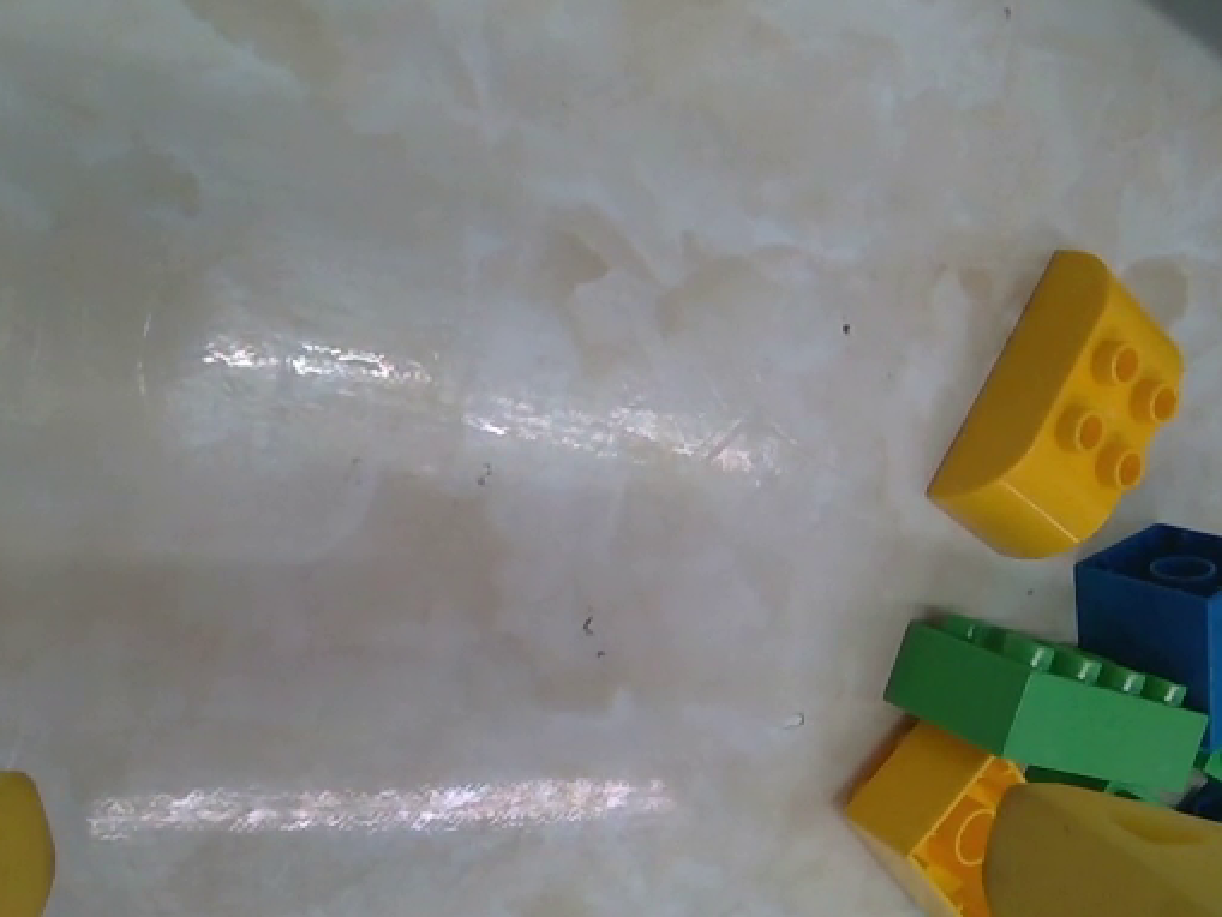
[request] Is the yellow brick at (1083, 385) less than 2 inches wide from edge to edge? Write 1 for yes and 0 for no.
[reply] 1
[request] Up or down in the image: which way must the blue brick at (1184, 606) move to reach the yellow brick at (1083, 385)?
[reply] Up
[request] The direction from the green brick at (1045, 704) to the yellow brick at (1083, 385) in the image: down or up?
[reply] Up
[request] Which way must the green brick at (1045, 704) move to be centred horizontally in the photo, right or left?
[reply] Left
